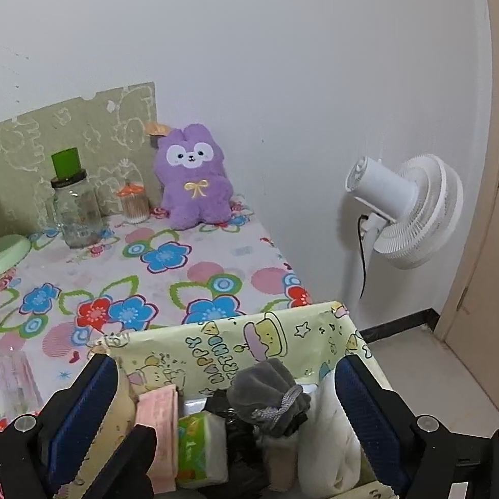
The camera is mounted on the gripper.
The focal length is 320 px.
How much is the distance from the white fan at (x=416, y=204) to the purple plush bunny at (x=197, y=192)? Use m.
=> Roughly 0.470 m.
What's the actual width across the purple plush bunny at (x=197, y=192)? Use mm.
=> Roughly 122 mm.
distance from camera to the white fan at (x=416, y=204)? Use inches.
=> Roughly 23.1 in.
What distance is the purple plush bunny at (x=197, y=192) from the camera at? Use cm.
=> Roughly 56.0 cm.
